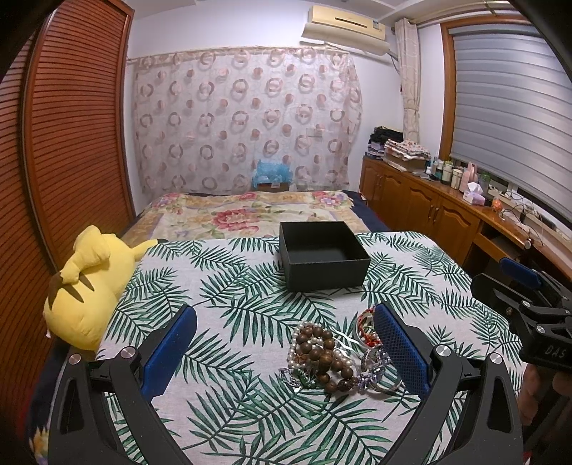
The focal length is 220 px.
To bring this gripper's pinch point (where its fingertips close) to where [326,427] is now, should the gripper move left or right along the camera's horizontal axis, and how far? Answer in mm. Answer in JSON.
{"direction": "right", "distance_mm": 41}

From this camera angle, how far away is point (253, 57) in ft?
4.913

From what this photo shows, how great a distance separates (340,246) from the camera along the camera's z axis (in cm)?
43.2

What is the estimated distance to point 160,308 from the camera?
28.3 cm

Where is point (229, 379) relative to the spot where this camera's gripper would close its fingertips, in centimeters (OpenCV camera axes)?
(-6.3, 11.8, 7.6)

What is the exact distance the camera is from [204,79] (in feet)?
5.036

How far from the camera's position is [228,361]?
228 mm

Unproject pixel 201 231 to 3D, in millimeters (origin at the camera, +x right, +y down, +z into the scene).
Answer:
(-433, -63, 1072)

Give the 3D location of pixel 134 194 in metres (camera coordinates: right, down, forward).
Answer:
(-1.658, -0.538, 1.948)

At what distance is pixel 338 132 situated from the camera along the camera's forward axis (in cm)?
198.2

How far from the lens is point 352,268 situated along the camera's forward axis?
1.057 feet

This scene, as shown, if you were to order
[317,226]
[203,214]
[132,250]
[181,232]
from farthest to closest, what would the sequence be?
1. [203,214]
2. [181,232]
3. [132,250]
4. [317,226]

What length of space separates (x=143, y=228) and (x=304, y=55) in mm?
2059

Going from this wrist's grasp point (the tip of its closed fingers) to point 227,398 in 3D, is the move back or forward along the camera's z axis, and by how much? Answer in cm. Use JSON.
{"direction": "forward", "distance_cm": 5.6}

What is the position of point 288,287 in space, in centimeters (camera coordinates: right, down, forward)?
(0.4, 6.6, 33.1)

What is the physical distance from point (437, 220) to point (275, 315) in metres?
1.471

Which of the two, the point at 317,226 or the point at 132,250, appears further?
the point at 132,250

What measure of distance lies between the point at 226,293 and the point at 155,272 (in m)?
0.152

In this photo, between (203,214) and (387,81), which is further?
(387,81)

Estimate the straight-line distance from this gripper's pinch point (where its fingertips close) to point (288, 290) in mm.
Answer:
206

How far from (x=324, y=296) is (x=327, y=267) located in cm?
5.1

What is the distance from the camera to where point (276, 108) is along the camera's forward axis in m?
1.822

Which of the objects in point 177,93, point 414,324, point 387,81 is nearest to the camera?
point 414,324

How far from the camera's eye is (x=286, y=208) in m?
1.350

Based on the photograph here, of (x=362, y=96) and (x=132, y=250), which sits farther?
(x=362, y=96)

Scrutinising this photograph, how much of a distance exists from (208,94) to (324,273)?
6.860ft

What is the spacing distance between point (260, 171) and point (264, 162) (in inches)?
3.75
